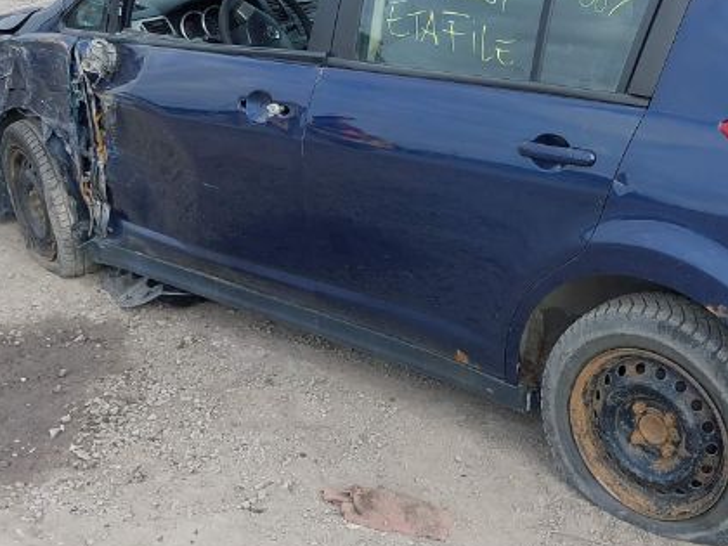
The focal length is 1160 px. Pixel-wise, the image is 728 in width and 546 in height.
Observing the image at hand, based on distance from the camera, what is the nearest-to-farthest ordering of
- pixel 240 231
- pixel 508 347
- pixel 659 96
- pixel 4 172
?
pixel 659 96 < pixel 508 347 < pixel 240 231 < pixel 4 172

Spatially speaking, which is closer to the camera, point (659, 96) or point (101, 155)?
point (659, 96)

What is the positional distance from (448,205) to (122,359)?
1.63 m

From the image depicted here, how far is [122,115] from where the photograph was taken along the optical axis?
432 centimetres

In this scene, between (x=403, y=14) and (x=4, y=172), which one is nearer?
(x=403, y=14)

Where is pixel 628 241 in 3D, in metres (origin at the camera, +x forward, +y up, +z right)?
(2.90, 0.08, 0.67)

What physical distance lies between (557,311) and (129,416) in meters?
1.51

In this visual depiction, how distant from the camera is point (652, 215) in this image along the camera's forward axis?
2.87 meters

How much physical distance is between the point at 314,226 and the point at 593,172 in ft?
3.57

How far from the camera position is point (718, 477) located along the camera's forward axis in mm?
3064

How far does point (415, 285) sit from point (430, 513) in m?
0.67

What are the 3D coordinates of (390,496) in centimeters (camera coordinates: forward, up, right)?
(350, -66, 8)

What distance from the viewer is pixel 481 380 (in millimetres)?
3526

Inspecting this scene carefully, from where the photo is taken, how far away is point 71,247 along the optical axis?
495 cm

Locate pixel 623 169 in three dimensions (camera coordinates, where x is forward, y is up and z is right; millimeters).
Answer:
(2894, 263, 658)

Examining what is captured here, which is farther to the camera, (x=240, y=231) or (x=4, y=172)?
(x=4, y=172)

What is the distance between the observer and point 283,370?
13.9ft

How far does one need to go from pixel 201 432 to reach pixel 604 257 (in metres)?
1.55

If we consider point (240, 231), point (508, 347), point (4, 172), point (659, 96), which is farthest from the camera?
point (4, 172)

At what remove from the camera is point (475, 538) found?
3.28 metres

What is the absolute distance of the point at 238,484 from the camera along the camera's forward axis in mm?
3591

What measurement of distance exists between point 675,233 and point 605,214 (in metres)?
0.20

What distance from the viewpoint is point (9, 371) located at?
4330mm
